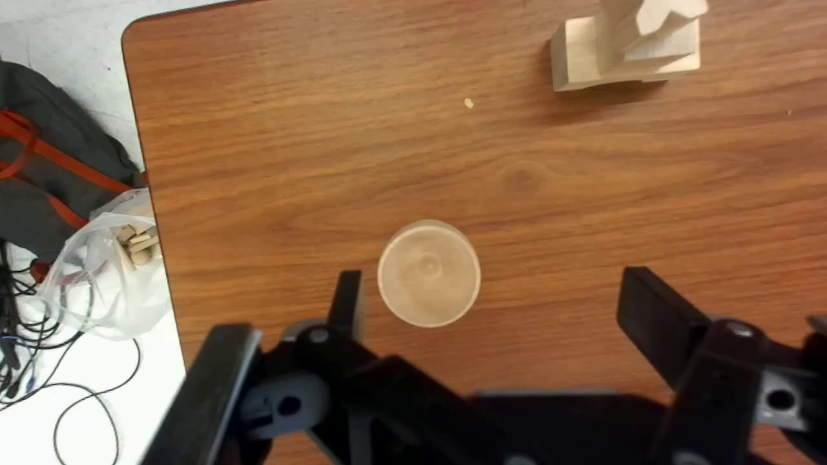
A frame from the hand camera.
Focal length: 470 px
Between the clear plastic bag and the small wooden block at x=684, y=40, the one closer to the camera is the small wooden block.
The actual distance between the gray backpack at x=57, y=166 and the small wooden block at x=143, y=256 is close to 23.2cm.
